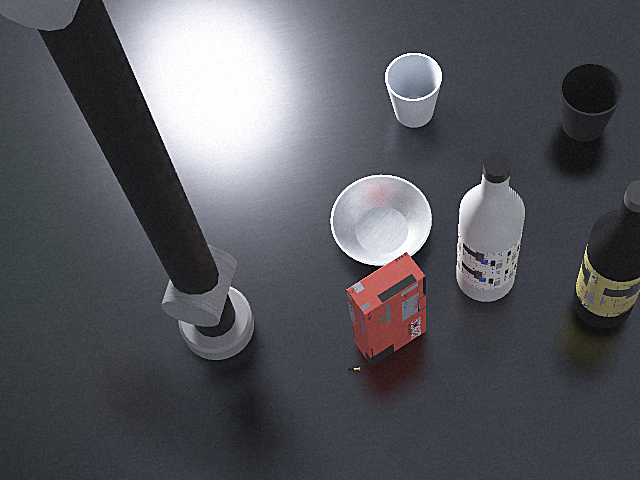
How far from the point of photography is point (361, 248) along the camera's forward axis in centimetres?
155.6

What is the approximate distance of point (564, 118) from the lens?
5.169ft

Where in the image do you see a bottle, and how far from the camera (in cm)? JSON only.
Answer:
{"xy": [490, 233], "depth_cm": 134.1}

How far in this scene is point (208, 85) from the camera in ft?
5.560

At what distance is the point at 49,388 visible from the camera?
4.975ft

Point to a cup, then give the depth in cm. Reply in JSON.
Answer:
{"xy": [413, 84], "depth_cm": 163.3}

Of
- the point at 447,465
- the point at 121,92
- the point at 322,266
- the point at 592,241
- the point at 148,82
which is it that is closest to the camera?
the point at 121,92

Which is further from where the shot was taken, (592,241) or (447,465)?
(447,465)

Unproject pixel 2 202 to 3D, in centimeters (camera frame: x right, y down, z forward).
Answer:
(-44.6, -5.3, 164.1)

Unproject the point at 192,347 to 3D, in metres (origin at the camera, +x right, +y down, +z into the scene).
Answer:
(-0.163, 0.137, 1.492)

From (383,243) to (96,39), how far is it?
28.03 inches

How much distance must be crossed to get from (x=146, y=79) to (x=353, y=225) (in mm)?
393

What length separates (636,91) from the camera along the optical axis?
1.630 meters

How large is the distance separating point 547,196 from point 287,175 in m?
0.356

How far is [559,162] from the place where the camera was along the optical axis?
159.3cm

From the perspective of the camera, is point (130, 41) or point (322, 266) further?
point (130, 41)

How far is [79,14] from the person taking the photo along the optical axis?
883 millimetres

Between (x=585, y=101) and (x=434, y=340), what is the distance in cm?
40.5

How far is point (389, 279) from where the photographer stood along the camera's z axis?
134.7 centimetres
